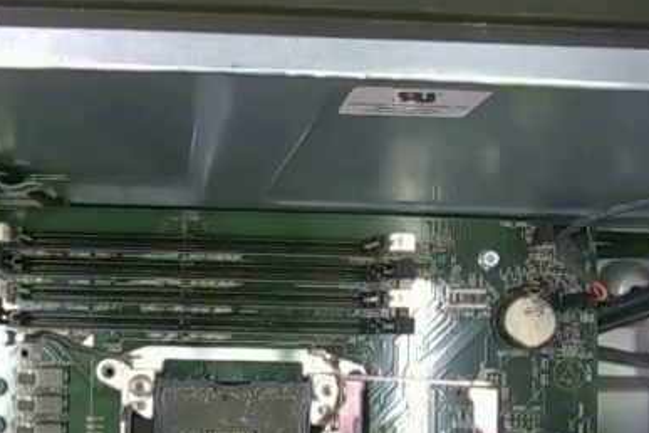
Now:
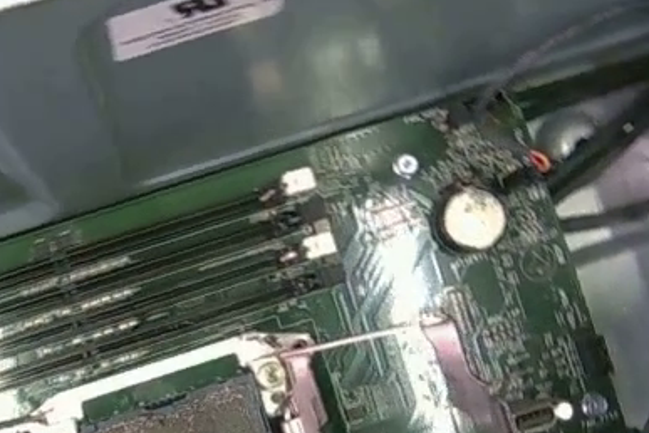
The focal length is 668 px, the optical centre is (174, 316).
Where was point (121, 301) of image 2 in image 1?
[224, 289]
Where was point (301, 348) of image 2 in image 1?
[357, 375]
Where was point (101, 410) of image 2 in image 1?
[178, 371]
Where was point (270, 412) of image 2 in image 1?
[314, 419]
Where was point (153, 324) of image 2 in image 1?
[242, 317]
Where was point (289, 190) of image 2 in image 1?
[392, 247]
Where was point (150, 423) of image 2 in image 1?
[214, 395]
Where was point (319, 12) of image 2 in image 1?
[488, 126]
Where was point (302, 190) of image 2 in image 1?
[401, 251]
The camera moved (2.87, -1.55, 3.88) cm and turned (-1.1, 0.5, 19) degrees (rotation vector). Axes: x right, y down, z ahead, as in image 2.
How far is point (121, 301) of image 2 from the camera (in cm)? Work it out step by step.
In image 1: (224, 289)
Lens distortion: small
Without the rotation = (224, 289) rotated by (1.1, -0.5, -19) degrees = (205, 263)
Disparity in x = 205 - 121 = 84 px
Pixels from centre = 205 - 174 = 31 px
Depth = (focal length * move right - pixels from centre * move ahead) / disparity = (668 * 2.87 - 31 * 3.88) / 84 = (1917.16 - 120.28) / 84 = 1796.88 / 84 = 21.4 cm
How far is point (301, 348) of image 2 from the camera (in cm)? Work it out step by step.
In image 1: (357, 375)
Lens distortion: small
Without the rotation = (357, 375) rotated by (1.1, -0.5, -19) degrees = (358, 301)
Disparity in x = 358 - 301 = 57 px
Pixels from centre = 358 - 174 = 184 px
Depth = (focal length * move right - pixels from centre * move ahead) / disparity = (668 * 2.87 - 184 * 3.88) / 57 = (1917.16 - 713.92) / 57 = 1203.24 / 57 = 21.1 cm
